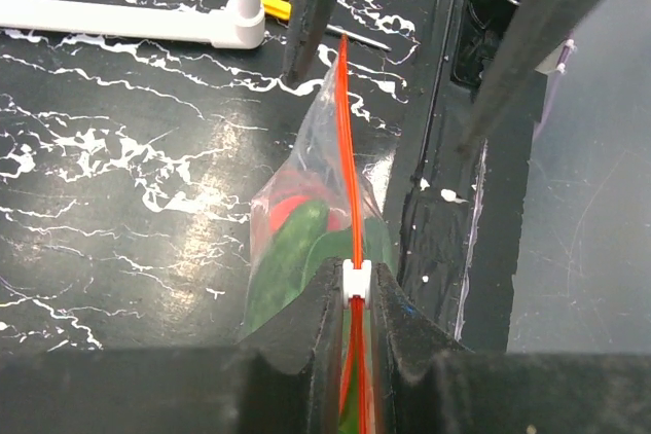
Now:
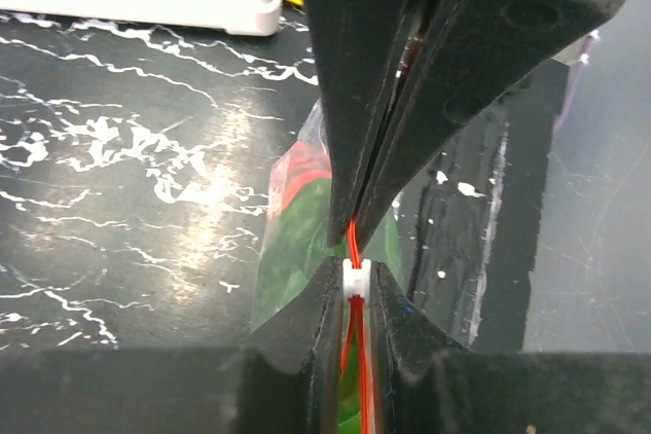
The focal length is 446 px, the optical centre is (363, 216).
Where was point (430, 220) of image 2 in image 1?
[413, 226]
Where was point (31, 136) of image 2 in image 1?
[20, 148]
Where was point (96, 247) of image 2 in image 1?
[83, 255]
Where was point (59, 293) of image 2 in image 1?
[46, 302]
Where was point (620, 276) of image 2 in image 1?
[601, 278]
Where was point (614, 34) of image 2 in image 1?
[590, 44]
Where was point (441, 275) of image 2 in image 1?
[425, 279]
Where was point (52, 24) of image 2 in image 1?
[42, 39]
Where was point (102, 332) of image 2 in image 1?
[89, 340]
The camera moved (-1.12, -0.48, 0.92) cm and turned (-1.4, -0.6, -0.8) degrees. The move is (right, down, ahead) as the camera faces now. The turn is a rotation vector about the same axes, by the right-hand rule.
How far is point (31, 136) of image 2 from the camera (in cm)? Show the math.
In image 1: (20, 148)
Lens distortion: small
Without the rotation = (20, 148) rotated by (1.4, 0.6, 0.8) degrees = (27, 133)
Disparity in x = 27 - 31 = -4 px, too small to triangulate
Depth by eye: about 36.9 cm
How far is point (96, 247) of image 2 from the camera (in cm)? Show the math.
In image 1: (83, 255)
Lens distortion: small
Without the rotation = (83, 255) rotated by (1.4, 0.6, 0.8) degrees = (90, 240)
Disparity in y = 240 - 247 = -7 px, too small to triangulate
Depth by eye: about 36.6 cm
